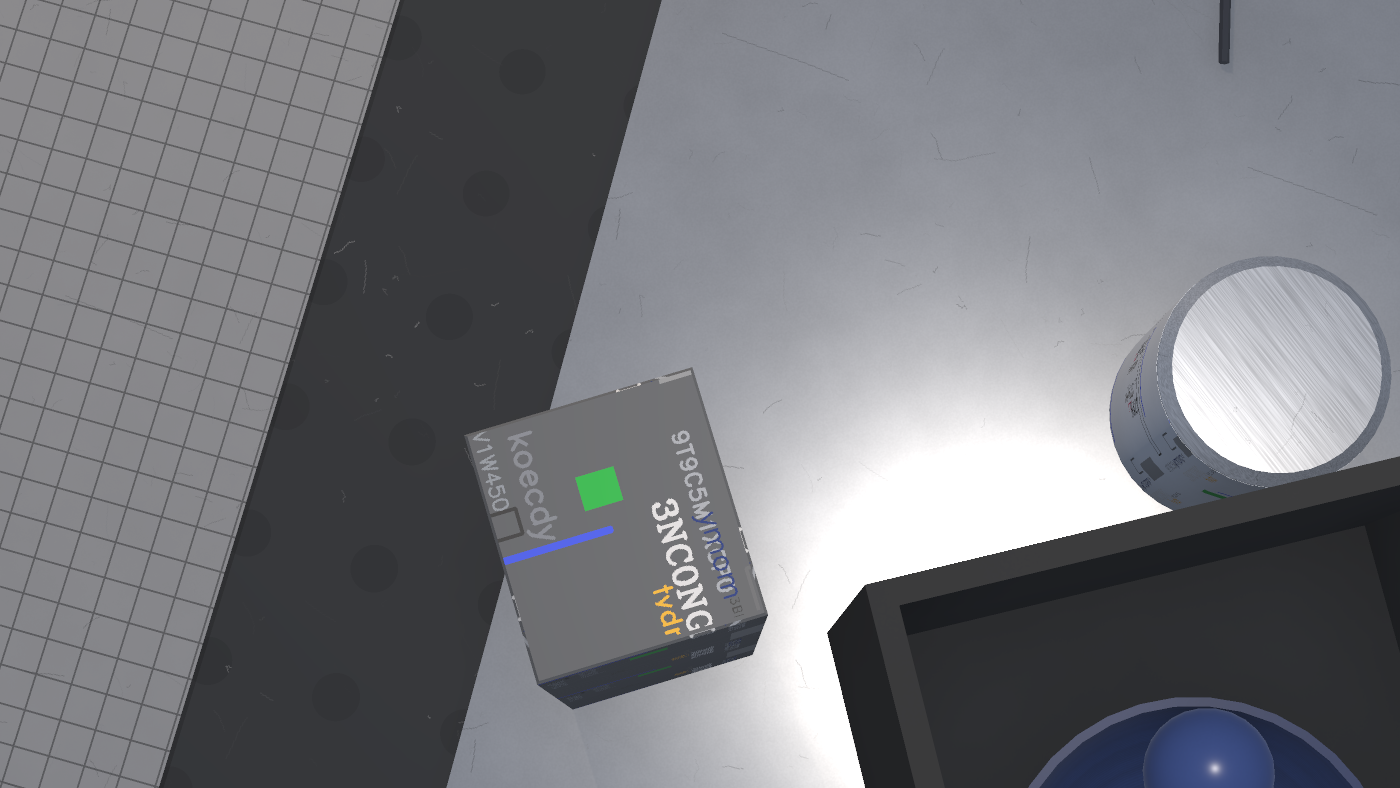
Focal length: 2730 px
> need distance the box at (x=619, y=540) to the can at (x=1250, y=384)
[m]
about 0.229 m
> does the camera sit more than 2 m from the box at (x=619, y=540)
no
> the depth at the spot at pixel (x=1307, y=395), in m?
about 0.858 m
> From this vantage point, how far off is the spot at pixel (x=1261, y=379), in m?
about 0.859 m
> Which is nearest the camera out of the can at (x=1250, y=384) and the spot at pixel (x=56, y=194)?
the can at (x=1250, y=384)
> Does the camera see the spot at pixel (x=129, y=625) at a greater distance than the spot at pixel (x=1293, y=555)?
yes
